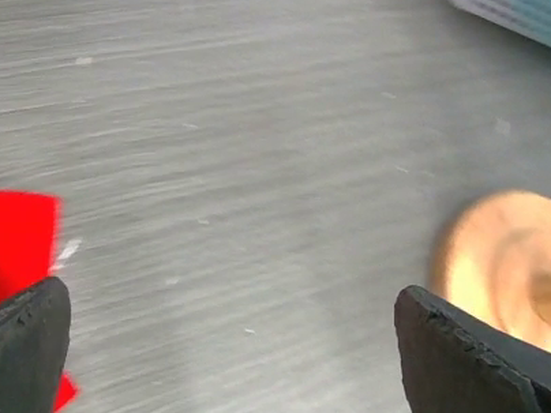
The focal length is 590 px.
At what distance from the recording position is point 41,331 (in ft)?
0.403

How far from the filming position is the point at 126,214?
338 millimetres

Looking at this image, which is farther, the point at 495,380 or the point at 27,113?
the point at 27,113

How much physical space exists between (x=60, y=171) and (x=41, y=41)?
84mm

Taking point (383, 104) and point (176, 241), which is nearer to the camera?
point (176, 241)

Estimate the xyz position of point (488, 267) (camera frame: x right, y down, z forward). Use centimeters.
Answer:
(13.9, 4.1, 39.3)

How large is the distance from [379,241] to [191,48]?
0.179 m

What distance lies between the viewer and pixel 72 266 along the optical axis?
318 mm

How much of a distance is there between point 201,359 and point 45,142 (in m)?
0.153

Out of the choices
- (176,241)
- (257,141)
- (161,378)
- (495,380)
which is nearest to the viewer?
(495,380)

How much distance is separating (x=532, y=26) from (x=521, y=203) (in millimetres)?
155

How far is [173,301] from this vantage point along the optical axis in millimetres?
333

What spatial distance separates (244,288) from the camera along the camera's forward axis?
35.2cm

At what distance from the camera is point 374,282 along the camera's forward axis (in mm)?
386

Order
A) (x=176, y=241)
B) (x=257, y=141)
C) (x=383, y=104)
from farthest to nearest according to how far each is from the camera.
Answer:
(x=383, y=104) > (x=257, y=141) > (x=176, y=241)

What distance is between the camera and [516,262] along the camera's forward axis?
1.311ft

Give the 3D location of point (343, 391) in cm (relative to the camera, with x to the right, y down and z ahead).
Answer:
(4.0, 11.2, 35.4)

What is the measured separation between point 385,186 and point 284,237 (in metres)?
0.088

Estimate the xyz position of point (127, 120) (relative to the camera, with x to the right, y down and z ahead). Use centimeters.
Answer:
(-9.1, -5.2, 35.6)

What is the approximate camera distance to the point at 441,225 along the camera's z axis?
0.420 metres

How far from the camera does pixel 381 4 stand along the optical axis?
1.520ft

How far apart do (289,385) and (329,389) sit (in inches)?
1.01

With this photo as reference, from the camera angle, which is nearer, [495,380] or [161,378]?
[495,380]
